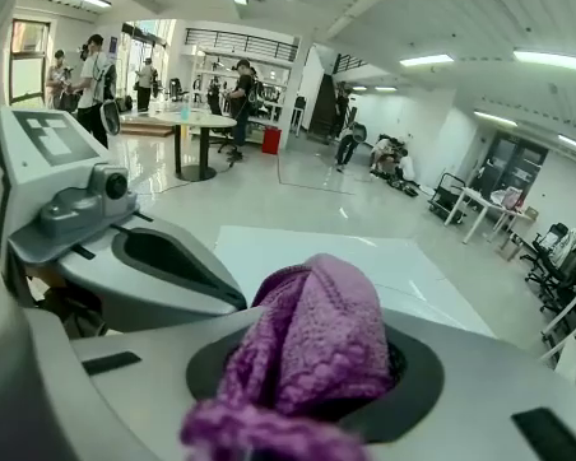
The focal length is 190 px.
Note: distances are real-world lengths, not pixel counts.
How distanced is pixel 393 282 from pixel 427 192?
513.6 cm

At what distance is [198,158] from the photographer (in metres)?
3.013

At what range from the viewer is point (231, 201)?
88.75 inches

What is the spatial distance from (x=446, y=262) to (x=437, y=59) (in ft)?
9.643

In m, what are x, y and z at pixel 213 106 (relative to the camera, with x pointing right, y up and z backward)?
(-1.525, 2.345, -3.220)

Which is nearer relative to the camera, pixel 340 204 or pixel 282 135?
pixel 340 204

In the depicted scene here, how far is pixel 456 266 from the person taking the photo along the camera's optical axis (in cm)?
191.0

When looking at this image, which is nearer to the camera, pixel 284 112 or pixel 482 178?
pixel 482 178

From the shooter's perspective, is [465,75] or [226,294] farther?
[465,75]

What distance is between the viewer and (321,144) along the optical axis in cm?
513.9

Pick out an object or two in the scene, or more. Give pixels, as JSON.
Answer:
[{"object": "cloth", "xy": [317, 344]}]

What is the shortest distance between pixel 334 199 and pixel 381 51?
11.439 feet

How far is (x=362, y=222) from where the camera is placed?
2.396 metres

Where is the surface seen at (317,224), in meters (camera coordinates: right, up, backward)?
(0.342, 0.063, -2.186)

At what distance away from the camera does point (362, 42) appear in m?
2.640

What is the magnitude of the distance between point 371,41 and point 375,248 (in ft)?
14.910

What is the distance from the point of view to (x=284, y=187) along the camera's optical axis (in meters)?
2.774

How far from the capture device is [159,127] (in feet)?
12.000
